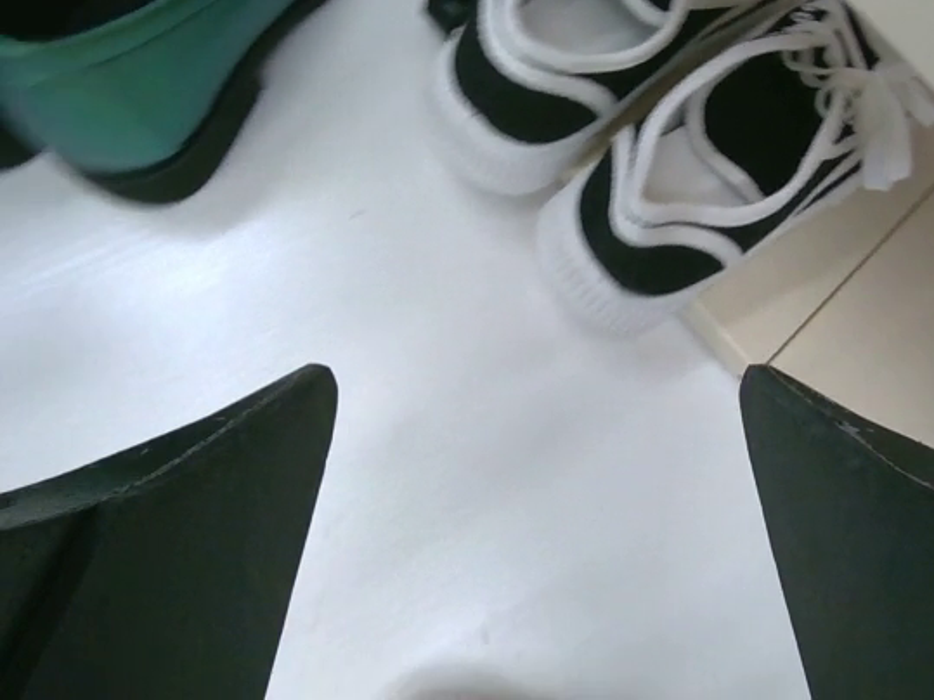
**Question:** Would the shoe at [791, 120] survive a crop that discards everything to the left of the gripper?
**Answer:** yes

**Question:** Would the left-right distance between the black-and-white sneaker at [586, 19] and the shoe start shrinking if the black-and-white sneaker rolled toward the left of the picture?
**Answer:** no

